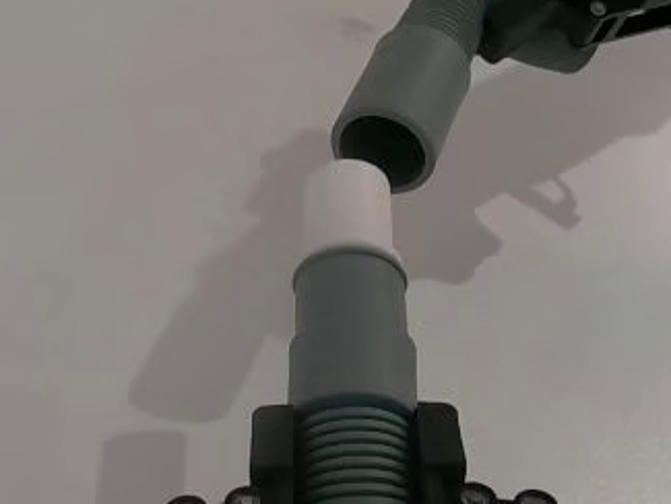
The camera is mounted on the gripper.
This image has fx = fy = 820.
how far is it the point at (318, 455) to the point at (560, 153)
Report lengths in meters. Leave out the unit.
0.261
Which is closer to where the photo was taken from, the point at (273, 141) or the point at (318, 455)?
point at (318, 455)
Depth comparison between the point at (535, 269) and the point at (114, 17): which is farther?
point at (114, 17)
